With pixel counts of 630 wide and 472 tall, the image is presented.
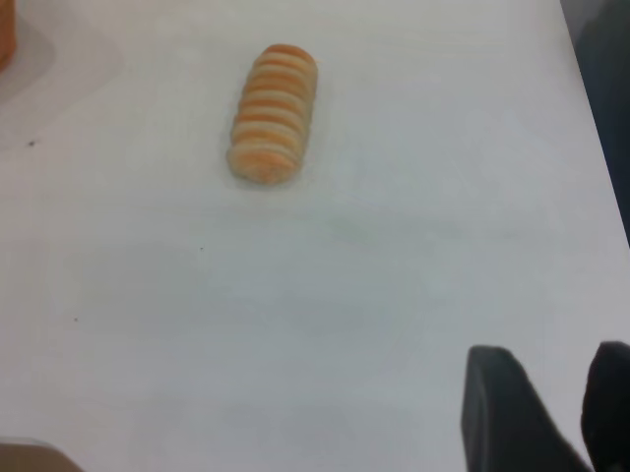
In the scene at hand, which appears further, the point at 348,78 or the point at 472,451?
the point at 348,78

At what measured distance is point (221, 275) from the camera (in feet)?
1.517

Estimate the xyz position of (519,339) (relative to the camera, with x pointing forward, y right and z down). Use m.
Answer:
(0.453, 0.157, 0.074)

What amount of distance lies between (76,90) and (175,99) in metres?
0.088

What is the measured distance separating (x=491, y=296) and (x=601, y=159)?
19.0cm

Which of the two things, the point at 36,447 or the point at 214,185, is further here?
the point at 214,185

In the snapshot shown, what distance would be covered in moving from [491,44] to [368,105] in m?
0.161

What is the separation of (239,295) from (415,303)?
135 mm

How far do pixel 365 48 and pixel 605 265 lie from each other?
30.3cm

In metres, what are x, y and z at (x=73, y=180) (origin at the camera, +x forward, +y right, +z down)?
(0.495, -0.194, -0.050)

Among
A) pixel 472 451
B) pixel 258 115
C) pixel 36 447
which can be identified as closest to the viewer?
pixel 472 451

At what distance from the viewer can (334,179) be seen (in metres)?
0.517

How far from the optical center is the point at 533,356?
17.59 inches

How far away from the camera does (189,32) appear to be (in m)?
0.592

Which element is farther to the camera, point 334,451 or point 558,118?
point 558,118

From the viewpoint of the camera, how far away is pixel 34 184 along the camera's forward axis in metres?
0.490

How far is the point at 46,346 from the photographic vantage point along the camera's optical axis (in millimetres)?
424

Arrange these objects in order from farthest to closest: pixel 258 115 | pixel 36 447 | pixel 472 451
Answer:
pixel 258 115
pixel 36 447
pixel 472 451

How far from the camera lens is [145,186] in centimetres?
49.8

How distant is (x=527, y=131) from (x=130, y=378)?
408 millimetres

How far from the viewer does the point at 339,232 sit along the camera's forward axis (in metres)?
0.490

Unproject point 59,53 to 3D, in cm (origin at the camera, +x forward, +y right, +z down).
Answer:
(56.4, -23.3, -17.5)

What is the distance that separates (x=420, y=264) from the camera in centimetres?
48.0
